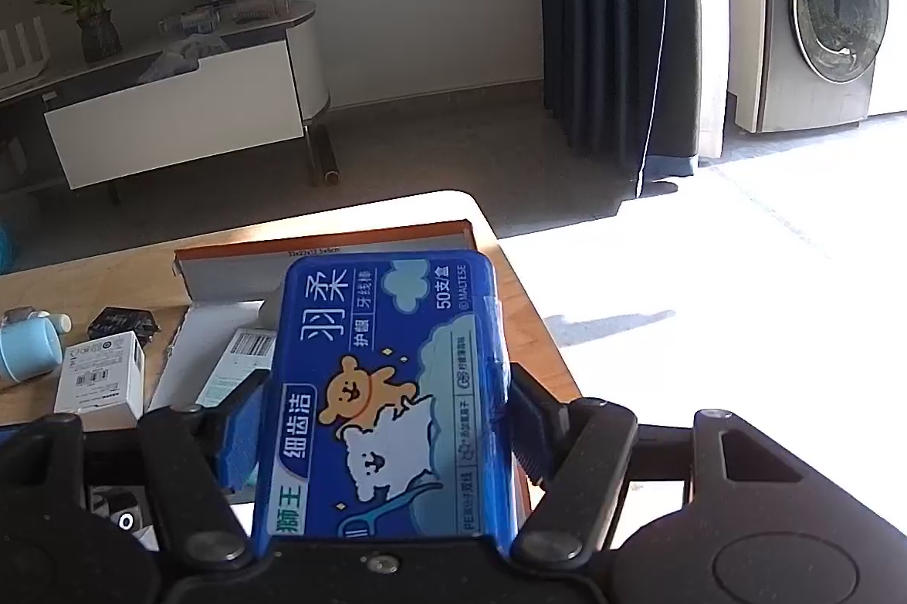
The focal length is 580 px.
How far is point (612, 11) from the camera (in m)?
1.18
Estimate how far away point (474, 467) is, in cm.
10.6
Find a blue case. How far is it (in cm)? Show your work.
Pixel: (385, 426)
Edge pixels: (265, 401), (506, 400)
Span in pixels = sqrt((506 - 265)^2 + (401 - 400)^2) = 241 px
Actual span: about 5.1 cm
Distance from the camera = focal length * actual span / span in pixels = 580 * 5.1 / 241 = 12.3 cm
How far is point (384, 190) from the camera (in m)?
1.40
